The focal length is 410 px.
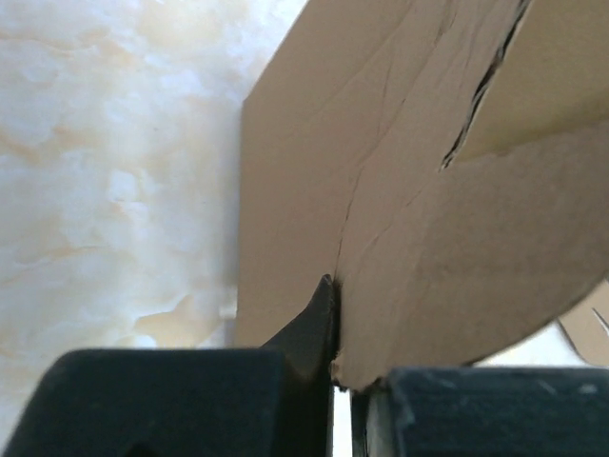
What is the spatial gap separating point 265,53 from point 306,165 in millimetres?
131

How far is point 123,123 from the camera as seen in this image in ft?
0.752

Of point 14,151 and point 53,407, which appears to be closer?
point 53,407

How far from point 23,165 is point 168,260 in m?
0.079

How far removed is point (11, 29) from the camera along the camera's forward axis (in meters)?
0.215

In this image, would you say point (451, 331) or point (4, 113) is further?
point (4, 113)

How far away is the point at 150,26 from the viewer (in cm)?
24.7

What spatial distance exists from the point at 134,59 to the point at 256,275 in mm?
140

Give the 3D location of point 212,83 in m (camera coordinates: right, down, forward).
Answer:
(-0.055, -0.089, 0.257)

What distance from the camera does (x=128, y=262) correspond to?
0.217 metres

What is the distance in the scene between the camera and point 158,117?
0.238 meters

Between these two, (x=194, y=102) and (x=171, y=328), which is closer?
(x=171, y=328)

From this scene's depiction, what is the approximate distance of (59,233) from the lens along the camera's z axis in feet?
0.677

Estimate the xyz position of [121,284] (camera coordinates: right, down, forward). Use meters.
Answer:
(-0.090, 0.028, 0.213)

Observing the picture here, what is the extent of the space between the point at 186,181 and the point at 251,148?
0.134 feet

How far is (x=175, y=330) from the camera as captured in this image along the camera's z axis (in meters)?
0.220

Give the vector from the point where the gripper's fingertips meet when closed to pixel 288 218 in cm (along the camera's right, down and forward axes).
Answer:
(-2.2, -2.4, 4.4)

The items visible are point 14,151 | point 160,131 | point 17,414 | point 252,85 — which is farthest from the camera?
point 252,85

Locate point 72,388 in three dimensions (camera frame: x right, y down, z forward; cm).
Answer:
(-1.8, 1.3, 3.4)

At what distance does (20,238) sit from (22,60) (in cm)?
8.9

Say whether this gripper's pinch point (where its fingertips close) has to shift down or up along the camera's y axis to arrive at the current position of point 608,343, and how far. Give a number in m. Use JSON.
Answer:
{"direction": "down", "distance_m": 0.100}

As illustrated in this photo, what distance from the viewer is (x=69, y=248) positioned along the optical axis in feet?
0.679

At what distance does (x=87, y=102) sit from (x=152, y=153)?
40mm

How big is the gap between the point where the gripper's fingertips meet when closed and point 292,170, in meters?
0.070

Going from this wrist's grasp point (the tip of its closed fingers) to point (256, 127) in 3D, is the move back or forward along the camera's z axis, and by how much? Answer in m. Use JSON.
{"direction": "forward", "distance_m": 0.094}

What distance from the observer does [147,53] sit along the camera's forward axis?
0.796 ft

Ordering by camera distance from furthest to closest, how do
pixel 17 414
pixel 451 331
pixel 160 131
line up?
1. pixel 160 131
2. pixel 451 331
3. pixel 17 414
